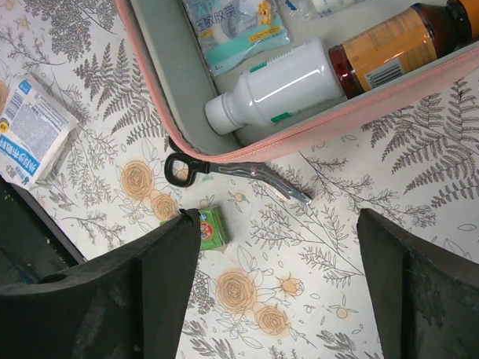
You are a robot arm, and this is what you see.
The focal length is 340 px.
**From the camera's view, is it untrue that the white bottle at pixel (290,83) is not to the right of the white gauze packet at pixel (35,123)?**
Yes

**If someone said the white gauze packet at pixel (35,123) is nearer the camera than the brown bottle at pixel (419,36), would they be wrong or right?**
Wrong

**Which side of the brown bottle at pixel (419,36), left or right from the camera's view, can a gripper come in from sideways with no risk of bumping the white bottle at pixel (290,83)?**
Right

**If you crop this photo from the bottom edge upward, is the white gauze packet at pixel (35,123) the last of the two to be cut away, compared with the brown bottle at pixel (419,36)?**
No

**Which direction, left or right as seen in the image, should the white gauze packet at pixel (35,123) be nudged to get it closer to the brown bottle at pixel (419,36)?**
Right

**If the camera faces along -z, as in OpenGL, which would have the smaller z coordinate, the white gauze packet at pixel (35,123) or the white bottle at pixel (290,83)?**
The white gauze packet

